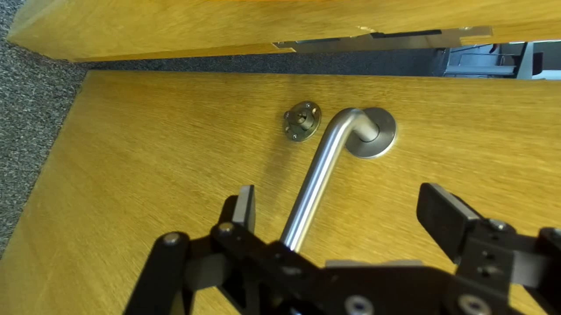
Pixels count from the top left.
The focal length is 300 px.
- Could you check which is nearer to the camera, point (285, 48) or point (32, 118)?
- Checking point (285, 48) against point (32, 118), the one with less depth is point (285, 48).
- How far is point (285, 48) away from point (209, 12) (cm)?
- The direct distance between point (285, 48) and point (209, 12) works out to 7.6 centimeters.
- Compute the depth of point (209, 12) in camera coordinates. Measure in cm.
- From the look of it, point (209, 12) is 24.7 centimeters from the camera.
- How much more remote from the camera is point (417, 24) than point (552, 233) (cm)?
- From the viewpoint, point (417, 24) is farther than point (552, 233) by approximately 8.1 centimeters.
